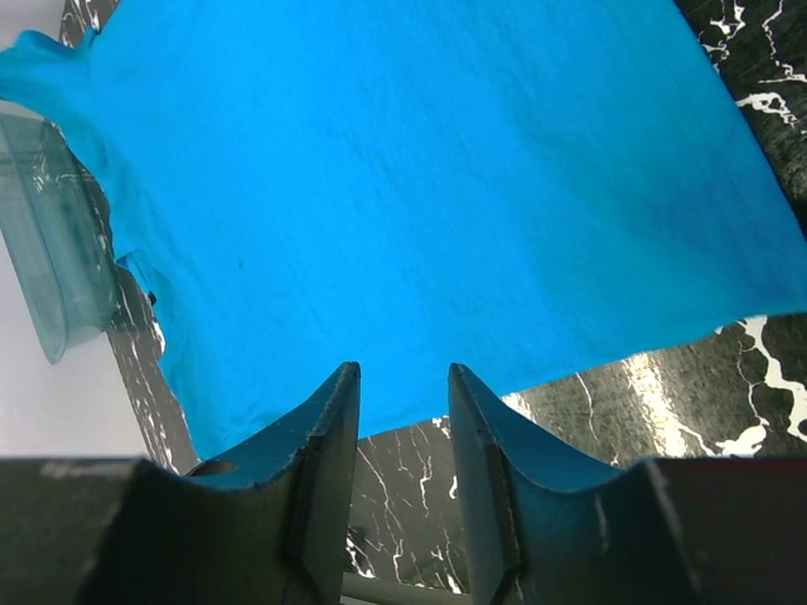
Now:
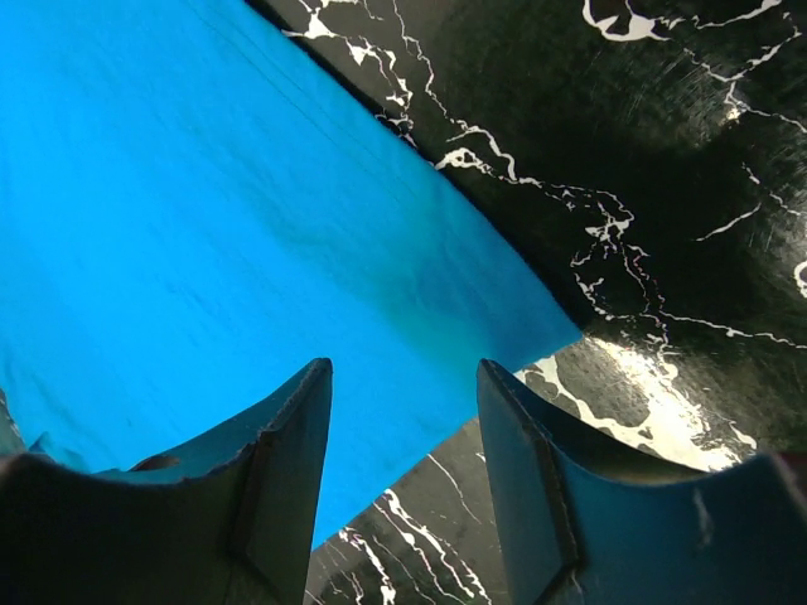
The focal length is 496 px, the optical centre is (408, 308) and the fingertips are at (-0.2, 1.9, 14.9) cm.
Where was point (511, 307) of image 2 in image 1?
[768, 259]
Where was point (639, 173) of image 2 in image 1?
out of view
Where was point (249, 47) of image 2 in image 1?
out of view
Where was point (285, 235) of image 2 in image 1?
[528, 130]
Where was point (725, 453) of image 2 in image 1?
out of view
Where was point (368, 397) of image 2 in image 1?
[541, 306]
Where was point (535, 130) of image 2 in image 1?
out of view
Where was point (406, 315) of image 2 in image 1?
[640, 239]
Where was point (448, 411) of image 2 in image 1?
[623, 337]
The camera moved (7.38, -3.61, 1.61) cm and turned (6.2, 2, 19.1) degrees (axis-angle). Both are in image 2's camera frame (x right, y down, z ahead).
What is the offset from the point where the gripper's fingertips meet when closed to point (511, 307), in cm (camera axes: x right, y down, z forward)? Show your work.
Match in image 1: (768, 259)
Lens distortion: small
With the camera's turn undone = (768, 259) rotated by (-6.2, -2, -19.1) degrees = (711, 205)
Disparity in x = 711 - 511 = 200 px
Pixels from centre = 711 - 408 = 303 px
Depth = (focal length * move right - pixels from centre * move ahead) / disparity = (496 * 7.38 - 303 * 1.61) / 200 = (3660.48 - 487.83) / 200 = 3172.65 / 200 = 15.9 cm
Right of the camera = (x - centre x) * depth / focal length = (511 - 408) * 15.9 / 496 = 3.3 cm
Down from the camera = (y - centre y) * depth / focal length = (307 - 308) * 15.9 / 496 = 0.0 cm
Offset = (right, down, depth) - fingertips = (3.3, 0.0, 15.9) - (-0.2, 1.9, 14.9) = (3.5, -1.9, 1.0) cm
If I closed now, would that point be between the fingertips? no
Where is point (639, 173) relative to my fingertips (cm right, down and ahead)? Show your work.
Match in image 1: out of view, so can't triangulate
Estimated depth ~ 13.1 cm
Right of the camera = (x - centre x) * depth / focal length = (639 - 408) * 13.1 / 496 = 6.1 cm
Down from the camera = (y - centre y) * depth / focal length = (173 - 308) * 13.1 / 496 = -3.6 cm
Offset = (right, down, depth) - fingertips = (6.1, -3.6, 13.1) - (-0.2, 1.9, 14.9) = (6.3, -5.5, -1.8) cm
If I closed now, would that point be between the fingertips? no
